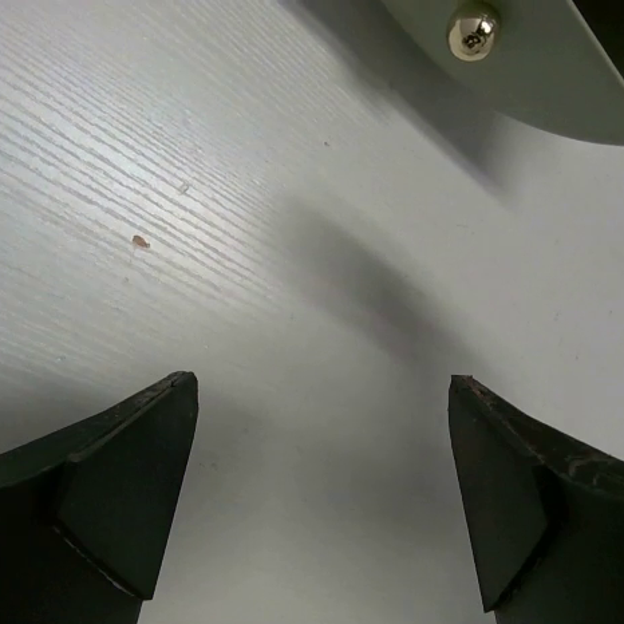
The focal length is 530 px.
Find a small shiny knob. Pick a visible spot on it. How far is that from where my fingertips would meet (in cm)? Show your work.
Where the fingertips would meet: pixel (320, 385), depth: about 14.9 cm
Small shiny knob: pixel (476, 23), depth: about 21.5 cm
Forward = object depth - fingertip depth = 21.5 - 14.9 = 6.6 cm
Right of the fingertips: about 6.2 cm
Down from the fingertips: about -14.2 cm
Total distance = sqrt(forward^2 + right^2 + down^2) = sqrt(6.6^2 + 6.2^2 + (-14.2)^2) = 16.8 cm
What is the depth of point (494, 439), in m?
0.103
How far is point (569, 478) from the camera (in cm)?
7.5
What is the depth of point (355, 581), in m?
0.293
